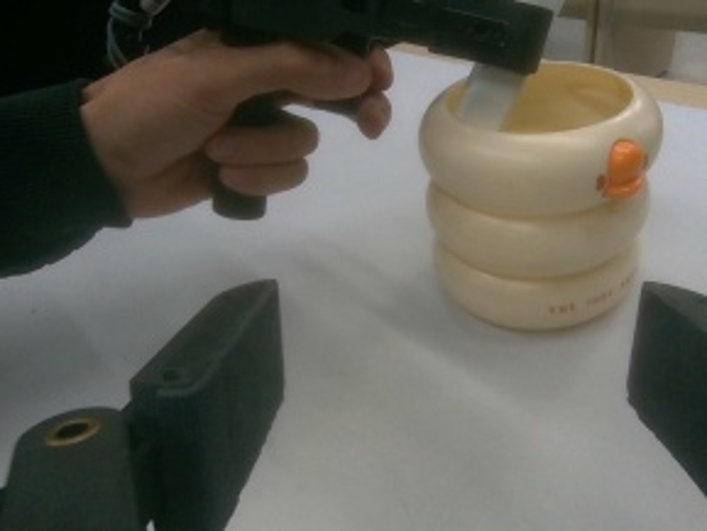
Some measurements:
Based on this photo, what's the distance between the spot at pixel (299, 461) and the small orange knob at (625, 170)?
Around 17.3cm.
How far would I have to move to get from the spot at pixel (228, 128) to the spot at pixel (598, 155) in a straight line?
Approximately 14.3cm.
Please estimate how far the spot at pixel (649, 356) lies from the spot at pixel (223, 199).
About 18.9cm, straight-line.
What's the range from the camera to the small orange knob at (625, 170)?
I'd estimate 18.8cm.
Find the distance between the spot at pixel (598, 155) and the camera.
About 18.9cm.
